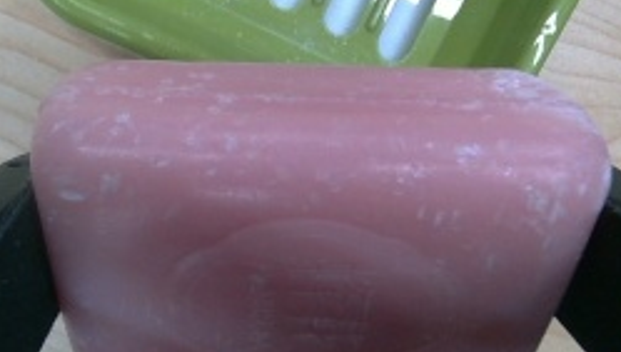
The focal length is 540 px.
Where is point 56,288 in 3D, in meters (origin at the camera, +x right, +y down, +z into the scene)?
(-0.037, 0.016, 0.077)

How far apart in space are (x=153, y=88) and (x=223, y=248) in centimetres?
2.2

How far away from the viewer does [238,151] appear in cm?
6.3

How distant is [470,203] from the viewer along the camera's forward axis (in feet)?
0.220

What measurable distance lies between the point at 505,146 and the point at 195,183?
3.7 centimetres

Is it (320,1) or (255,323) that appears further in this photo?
(320,1)

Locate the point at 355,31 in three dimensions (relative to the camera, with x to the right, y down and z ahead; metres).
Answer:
(0.013, -0.042, 0.157)

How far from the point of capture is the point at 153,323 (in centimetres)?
7.7

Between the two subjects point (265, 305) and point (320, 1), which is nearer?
point (265, 305)

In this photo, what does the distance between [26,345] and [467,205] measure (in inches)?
2.34

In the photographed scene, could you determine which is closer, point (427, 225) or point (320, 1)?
point (427, 225)

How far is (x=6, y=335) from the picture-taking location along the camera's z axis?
2.51 inches

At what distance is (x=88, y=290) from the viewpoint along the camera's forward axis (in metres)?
0.075

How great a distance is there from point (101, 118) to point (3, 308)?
0.026m

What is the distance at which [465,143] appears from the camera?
0.066 meters

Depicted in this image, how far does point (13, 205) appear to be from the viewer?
0.216ft

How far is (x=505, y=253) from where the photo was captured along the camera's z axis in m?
0.072

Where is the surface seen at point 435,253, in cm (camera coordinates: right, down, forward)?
(1.6, 1.0, 7.1)

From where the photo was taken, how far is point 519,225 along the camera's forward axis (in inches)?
2.74

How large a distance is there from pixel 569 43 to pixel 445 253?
13.4 cm
